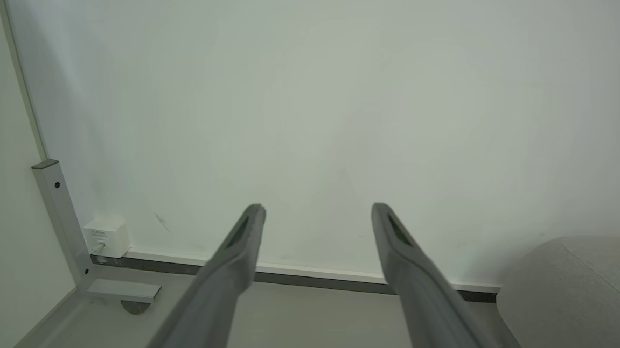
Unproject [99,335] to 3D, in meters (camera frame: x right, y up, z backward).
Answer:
(-0.481, -0.369, -0.555)

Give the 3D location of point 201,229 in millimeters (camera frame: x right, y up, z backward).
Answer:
(-291, -150, -694)

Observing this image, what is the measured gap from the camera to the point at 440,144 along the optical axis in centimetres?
59.6

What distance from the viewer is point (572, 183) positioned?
0.62 m

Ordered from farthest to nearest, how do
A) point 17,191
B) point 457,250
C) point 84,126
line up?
1. point 457,250
2. point 84,126
3. point 17,191

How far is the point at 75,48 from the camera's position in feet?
1.77

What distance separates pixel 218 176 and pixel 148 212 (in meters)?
0.23

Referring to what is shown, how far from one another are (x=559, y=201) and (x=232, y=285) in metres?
0.86

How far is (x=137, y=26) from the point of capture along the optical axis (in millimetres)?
525

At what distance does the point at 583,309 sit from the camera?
416 mm

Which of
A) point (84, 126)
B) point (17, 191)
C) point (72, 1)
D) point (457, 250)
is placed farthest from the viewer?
point (457, 250)

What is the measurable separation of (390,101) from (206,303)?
1.872 feet

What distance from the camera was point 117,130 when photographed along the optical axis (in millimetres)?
601

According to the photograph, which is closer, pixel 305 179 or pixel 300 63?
pixel 300 63

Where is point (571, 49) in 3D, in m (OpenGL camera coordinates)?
(0.528, 0.254, -0.514)

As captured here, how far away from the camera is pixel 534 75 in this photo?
53.5 cm

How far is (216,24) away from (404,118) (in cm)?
42.6

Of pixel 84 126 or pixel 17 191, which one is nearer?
pixel 17 191

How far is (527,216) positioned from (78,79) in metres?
1.11

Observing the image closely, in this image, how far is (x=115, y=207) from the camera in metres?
0.68

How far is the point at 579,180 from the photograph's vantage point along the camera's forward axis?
616 millimetres

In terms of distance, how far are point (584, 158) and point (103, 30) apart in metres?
1.10

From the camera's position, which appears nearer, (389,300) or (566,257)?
(566,257)
